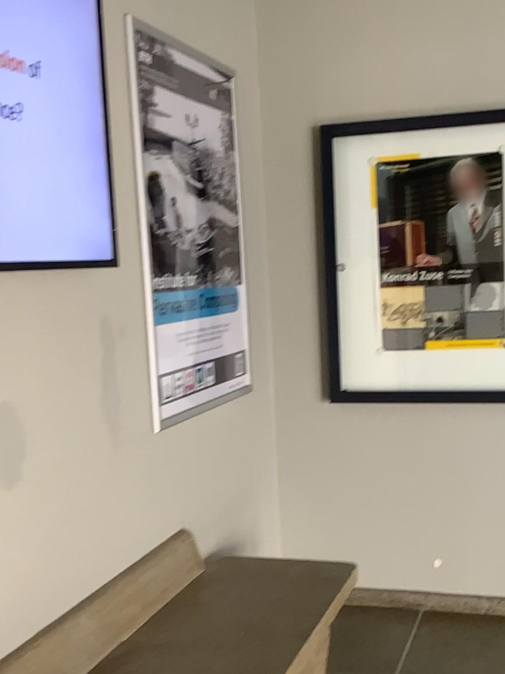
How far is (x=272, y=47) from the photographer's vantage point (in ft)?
12.6

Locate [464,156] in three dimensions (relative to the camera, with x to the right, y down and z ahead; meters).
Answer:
(0.82, -0.70, 3.62)

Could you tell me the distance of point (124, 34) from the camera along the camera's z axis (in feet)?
9.07

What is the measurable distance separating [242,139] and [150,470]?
5.21 ft

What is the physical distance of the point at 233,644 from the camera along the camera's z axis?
2.46m

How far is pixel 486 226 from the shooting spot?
142 inches

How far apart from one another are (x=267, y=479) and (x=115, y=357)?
55.5 inches

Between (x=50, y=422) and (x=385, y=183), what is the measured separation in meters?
1.92

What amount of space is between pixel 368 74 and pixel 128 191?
1398 mm

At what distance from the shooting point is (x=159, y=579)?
2.76m

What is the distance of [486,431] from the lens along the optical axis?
146 inches

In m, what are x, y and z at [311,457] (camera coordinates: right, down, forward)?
(0.25, 0.51, 3.93)

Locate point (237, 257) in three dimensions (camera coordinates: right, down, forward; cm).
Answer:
(-5, -30, 356)

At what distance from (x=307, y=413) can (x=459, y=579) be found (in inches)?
36.9

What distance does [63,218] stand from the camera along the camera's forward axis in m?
2.31

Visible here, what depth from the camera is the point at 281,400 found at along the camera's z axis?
3919mm

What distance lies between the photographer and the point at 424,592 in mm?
3814
